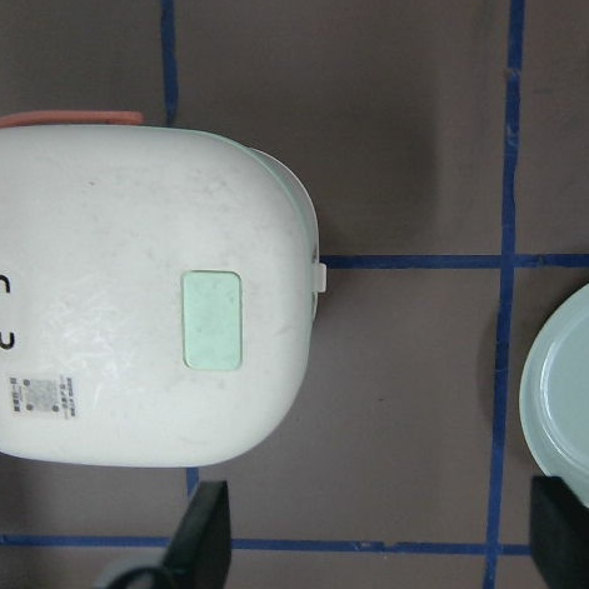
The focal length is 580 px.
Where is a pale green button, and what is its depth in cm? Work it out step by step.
Position in the image: (210, 294)
Opposite edges: (211, 271), (211, 369)
Apparent size = 369 − 271 = 98 px
True size ≈ 4.4 cm
Distance = focal length × true size / apparent size = 580 × 4.4 / 98 = 26.0 cm
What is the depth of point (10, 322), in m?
0.26
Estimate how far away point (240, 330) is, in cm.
25.8
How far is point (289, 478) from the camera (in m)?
0.47
